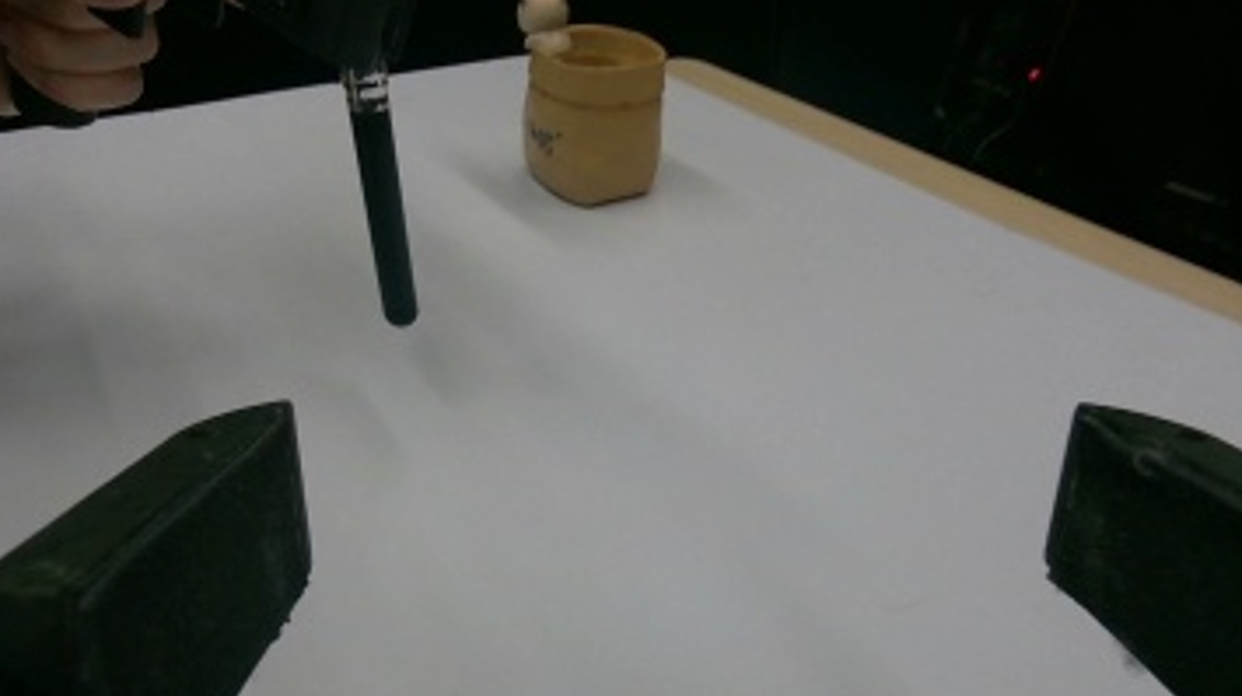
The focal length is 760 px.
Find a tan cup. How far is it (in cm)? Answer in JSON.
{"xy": [589, 117], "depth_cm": 39.4}
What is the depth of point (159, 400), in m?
0.285
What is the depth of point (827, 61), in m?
1.587
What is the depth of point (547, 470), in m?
0.264
